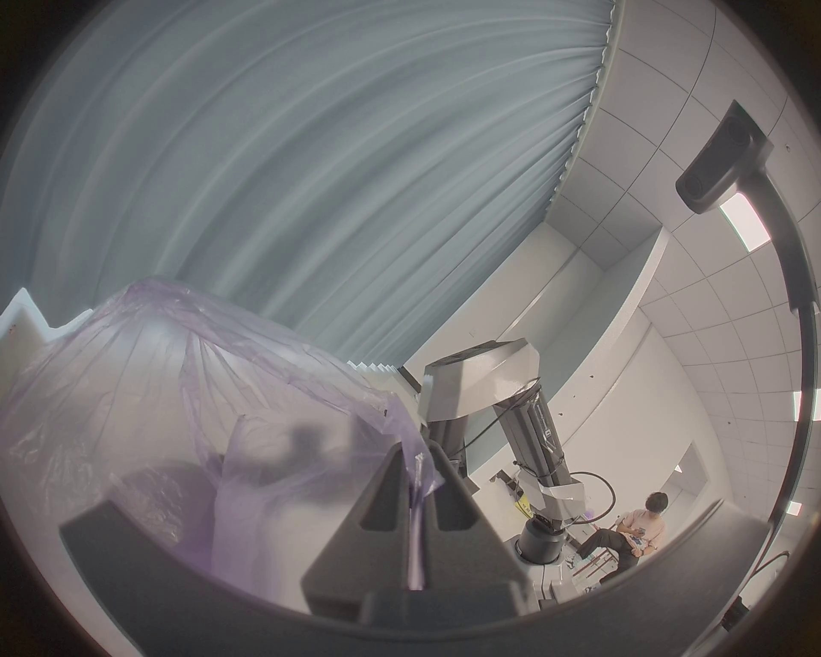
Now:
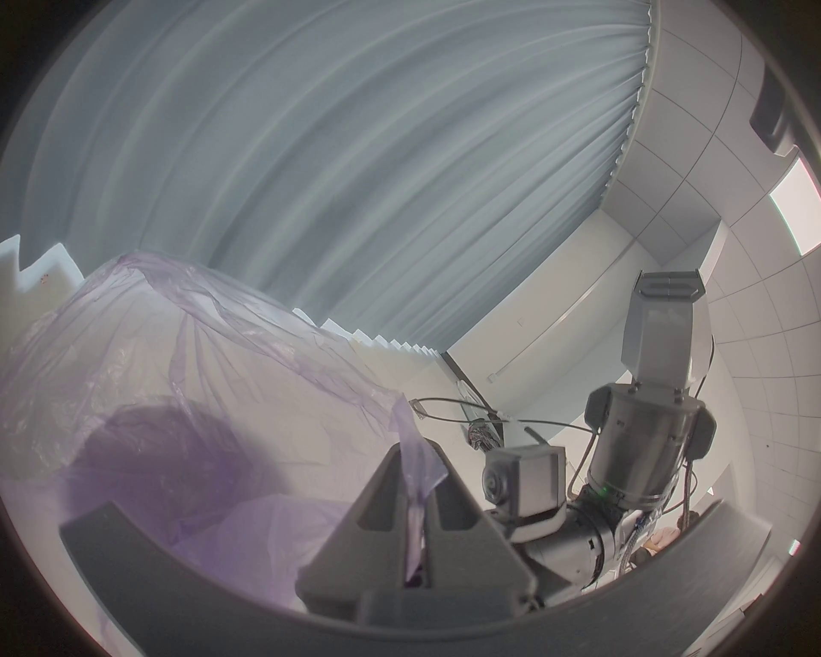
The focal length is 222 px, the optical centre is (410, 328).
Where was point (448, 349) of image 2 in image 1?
[404, 364]
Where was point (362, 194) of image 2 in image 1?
[306, 232]
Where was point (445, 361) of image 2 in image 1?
[403, 376]
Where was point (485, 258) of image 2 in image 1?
[432, 278]
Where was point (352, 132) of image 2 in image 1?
[294, 177]
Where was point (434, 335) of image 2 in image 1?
[389, 353]
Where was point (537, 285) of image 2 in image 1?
[486, 296]
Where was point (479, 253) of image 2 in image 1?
[426, 273]
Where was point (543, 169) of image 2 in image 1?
[485, 192]
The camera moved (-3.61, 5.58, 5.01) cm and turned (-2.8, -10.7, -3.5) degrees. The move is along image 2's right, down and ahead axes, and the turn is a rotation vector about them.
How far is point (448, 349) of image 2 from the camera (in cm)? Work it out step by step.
In image 1: (404, 364)
Lens distortion: small
Without the rotation = (404, 364) rotated by (2.8, 10.7, 3.5) degrees = (444, 354)
Disparity in y = 354 - 349 = 5 px, too small to triangulate
Depth by eye ≈ 265.1 cm
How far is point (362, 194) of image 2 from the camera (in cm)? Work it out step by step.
In image 1: (306, 232)
Lens distortion: too large to triangulate
Depth by eye ≈ 56.6 cm
